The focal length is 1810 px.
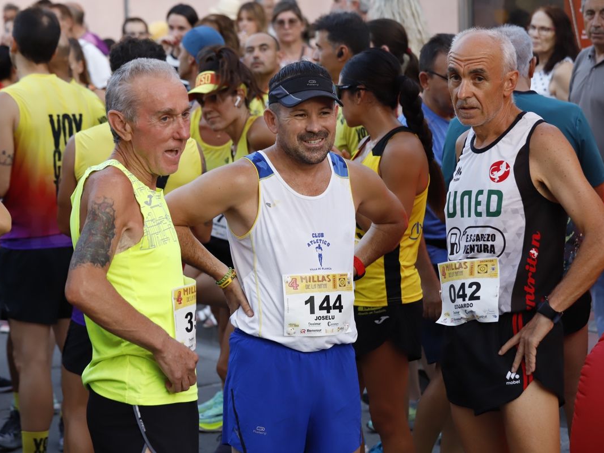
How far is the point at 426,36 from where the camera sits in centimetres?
1466

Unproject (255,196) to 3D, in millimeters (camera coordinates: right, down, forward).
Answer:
(-172, -109, 6644)

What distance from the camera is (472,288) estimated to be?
22.4 feet

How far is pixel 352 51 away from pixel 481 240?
542 cm

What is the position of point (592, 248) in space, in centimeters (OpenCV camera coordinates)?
(102, 8, 639)

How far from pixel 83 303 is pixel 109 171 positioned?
54 cm

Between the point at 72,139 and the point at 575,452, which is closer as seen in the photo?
the point at 575,452

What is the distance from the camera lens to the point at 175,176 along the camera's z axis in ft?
30.4

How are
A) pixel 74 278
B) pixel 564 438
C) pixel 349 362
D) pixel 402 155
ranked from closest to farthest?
pixel 74 278 → pixel 349 362 → pixel 402 155 → pixel 564 438

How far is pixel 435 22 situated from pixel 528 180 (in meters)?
12.7

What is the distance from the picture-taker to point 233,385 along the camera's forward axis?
6.77 metres

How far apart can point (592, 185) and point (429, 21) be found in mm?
11240

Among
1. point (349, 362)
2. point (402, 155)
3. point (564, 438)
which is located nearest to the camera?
point (349, 362)

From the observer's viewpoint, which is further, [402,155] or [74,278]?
[402,155]

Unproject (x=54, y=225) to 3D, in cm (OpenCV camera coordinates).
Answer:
(-142, -1, 1040)

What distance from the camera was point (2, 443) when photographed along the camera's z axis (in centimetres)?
1089

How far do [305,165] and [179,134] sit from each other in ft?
2.66

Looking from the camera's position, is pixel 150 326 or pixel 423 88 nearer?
pixel 150 326

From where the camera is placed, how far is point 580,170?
6.50 m

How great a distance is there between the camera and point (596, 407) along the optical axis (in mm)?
5514

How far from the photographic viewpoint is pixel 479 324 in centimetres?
686

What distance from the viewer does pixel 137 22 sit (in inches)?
826

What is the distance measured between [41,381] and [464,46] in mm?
3891
